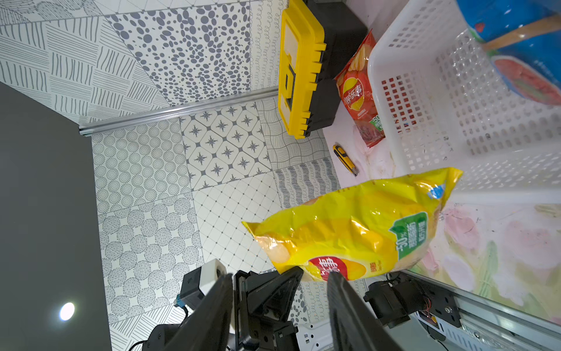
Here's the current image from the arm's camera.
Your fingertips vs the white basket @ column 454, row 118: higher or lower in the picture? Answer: Lower
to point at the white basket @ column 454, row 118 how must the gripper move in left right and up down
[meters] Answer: Right by 0.305 meters / up by 0.012 meters
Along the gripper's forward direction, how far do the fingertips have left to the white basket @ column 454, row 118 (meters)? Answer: 0.284 meters
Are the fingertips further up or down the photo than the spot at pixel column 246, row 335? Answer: Up
